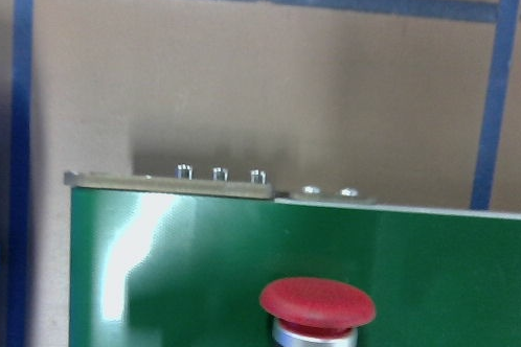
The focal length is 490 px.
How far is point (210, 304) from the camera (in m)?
0.19
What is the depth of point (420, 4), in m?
0.24
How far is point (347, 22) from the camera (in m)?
0.24
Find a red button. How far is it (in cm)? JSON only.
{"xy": [314, 307], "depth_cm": 17.5}
